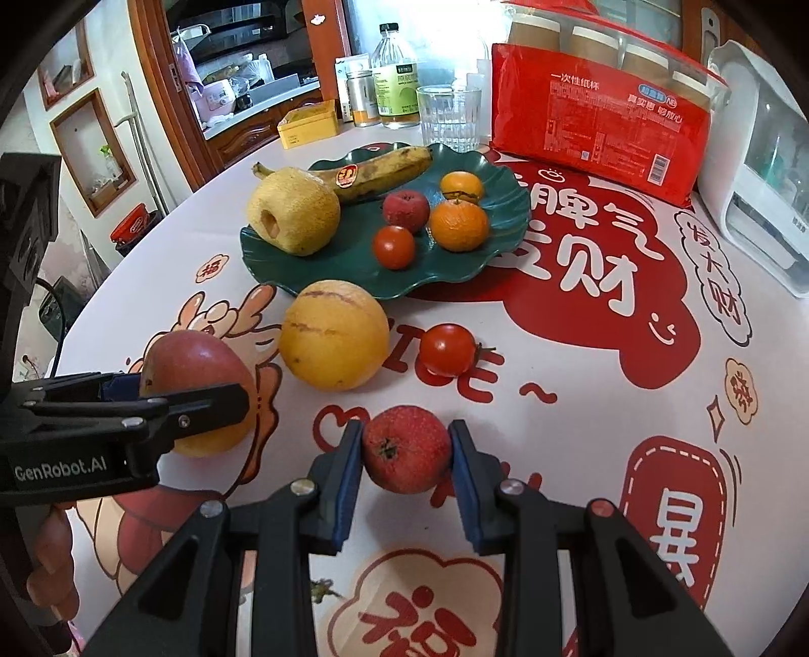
will need to grip the cherry tomato at column 447, row 350, how wide is it
Report lengths in millimetres.
around 28 millimetres
What is the true 3D distance from the cherry tomato at column 447, row 350 to the small red hawthorn-like fruit at column 406, row 449, in millimetres?
around 60 millimetres
Quick check: how far is the red paper-cup package at column 596, row 126 from the yellow tin at column 308, row 123, in millimetres?
around 433 millimetres
Can you tell how far the small red hawthorn-like fruit at column 406, row 449 is from the camera, in millimetres?
around 101 millimetres
What distance separates the cherry tomato at column 447, row 350 from the camera, in millimetres?
around 148 millimetres
